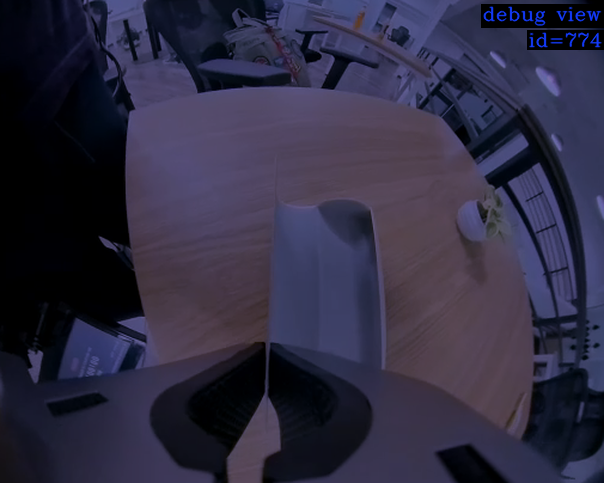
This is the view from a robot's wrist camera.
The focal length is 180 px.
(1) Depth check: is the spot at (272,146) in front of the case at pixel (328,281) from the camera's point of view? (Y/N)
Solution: N
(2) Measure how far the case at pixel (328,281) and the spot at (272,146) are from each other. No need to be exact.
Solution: About 16 centimetres apart.
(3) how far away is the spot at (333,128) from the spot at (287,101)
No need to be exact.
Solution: I get 8 centimetres.
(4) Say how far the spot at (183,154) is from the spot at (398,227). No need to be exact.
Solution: Around 25 centimetres.
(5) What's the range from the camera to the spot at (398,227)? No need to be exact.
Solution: Around 21 centimetres.
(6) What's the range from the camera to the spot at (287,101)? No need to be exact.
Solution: It's 23 centimetres away.
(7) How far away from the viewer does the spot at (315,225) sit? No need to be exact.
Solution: About 16 centimetres from the camera.
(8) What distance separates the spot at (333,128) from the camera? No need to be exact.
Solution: Somewhere near 24 centimetres.
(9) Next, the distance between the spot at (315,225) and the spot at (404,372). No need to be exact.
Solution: Around 17 centimetres.
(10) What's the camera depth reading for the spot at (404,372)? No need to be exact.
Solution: I'd say 15 centimetres.
